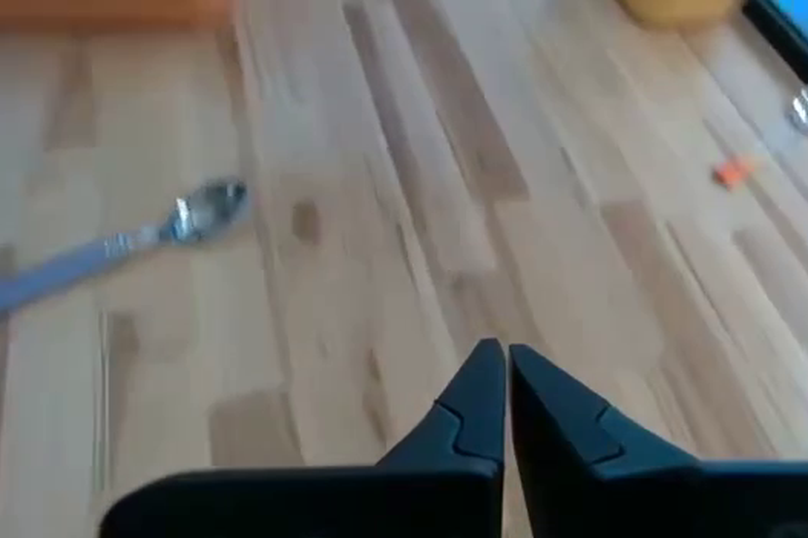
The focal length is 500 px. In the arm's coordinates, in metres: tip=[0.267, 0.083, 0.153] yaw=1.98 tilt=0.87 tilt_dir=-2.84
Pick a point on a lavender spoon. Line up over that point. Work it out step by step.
Lavender spoon: pixel (100, 253)
Where the gripper would land: (450, 469)
Error right in the image ≈ -0.204 m
Error up in the image ≈ 0.110 m
Image right, in the arm's axes = (cos(yaw), sin(yaw)) = (cos(1.98), sin(1.98)) = (-0.398, 0.917)
Image up, in the arm's axes = (-sin(yaw), cos(yaw)) = (-0.917, -0.398)
Move = error right × image right + error up × image up = -0.204 × (-0.398, 0.917) + 0.110 × (-0.917, -0.398) = (-0.020, -0.231) m
New position = tip + move = (0.267, 0.083) + (-0.020, -0.231) = (0.247, -0.148) m
Distance to move = √((-0.020)² + (-0.231)²) = 0.232 m
Lined up before moving (within 0.02 m)? 0.232 ≥ 0.02, so no
